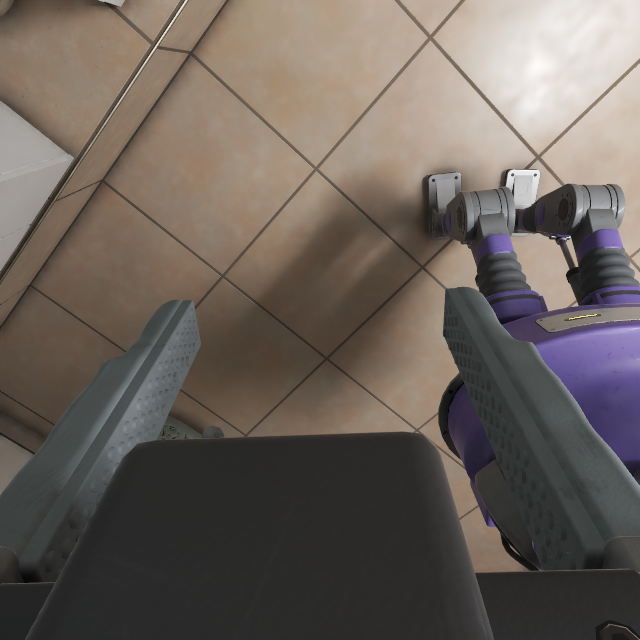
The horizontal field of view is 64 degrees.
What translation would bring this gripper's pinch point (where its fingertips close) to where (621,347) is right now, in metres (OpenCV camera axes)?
(0.379, 0.036, 0.472)

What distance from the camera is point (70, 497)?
0.089 meters

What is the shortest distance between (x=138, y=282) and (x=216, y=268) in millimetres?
239

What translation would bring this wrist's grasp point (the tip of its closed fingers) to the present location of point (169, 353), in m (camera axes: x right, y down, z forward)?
(-0.041, 0.010, -0.029)

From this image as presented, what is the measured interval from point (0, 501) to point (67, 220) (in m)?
1.444

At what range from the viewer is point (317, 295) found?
150.8 centimetres

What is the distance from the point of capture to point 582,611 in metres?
0.055

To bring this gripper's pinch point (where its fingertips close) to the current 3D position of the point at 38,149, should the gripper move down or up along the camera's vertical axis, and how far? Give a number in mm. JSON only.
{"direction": "up", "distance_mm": 334}

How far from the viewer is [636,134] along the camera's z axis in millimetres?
1297

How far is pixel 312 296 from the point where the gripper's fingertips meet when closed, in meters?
1.343

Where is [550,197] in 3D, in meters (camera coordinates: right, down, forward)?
(0.475, -0.253, 1.053)

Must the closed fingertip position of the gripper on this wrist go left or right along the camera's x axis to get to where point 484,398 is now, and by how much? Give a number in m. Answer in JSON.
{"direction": "right", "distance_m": 0.039}

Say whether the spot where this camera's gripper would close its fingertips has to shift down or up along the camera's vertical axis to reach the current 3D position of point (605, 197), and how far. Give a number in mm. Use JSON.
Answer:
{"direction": "up", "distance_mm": 225}

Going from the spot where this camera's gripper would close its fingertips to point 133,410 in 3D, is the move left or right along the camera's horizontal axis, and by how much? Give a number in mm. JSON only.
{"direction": "left", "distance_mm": 42}

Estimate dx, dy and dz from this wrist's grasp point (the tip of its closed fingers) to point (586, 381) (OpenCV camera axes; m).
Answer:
(0.341, 0.080, 0.484)

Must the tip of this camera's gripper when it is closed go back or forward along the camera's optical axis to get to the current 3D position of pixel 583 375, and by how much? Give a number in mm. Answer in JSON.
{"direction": "forward", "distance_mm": 484}

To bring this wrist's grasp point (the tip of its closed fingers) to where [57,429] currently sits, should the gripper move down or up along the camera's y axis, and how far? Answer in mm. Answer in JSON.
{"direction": "down", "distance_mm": 24}

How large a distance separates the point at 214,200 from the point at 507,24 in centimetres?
83.8

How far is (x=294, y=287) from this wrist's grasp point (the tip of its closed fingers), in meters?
1.335

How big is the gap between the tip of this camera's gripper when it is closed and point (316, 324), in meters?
1.380
